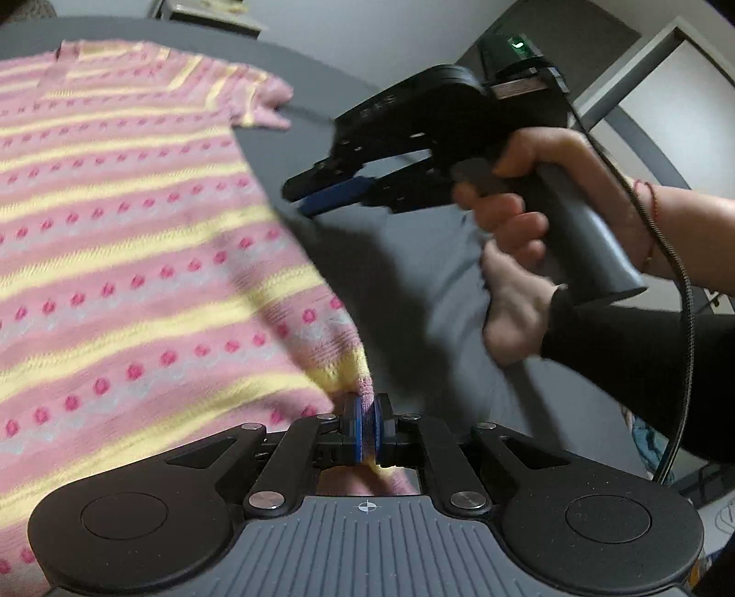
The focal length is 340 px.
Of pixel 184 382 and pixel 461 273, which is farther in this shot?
pixel 461 273

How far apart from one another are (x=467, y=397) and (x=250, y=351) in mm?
181

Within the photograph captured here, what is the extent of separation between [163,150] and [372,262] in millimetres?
202

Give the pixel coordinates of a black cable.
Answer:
(685, 299)

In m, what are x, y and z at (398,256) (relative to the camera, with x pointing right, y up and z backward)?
(0.027, 0.060, -0.323)

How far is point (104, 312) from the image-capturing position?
0.13 m

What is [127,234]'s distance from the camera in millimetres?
162

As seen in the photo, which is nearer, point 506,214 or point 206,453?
point 206,453

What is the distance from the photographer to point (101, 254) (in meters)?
0.15

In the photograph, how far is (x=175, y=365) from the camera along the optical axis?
0.14 metres

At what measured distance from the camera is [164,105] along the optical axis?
0.23 m

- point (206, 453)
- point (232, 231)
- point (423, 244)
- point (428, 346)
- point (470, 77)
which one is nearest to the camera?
point (206, 453)

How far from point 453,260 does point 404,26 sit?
2.25 meters

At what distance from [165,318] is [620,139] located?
1.95 meters

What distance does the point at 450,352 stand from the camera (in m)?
0.29

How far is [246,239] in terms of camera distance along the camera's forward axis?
204 millimetres

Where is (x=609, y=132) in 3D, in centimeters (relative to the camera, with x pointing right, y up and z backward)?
(123.0, 95.3, -124.4)

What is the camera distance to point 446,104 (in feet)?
0.48
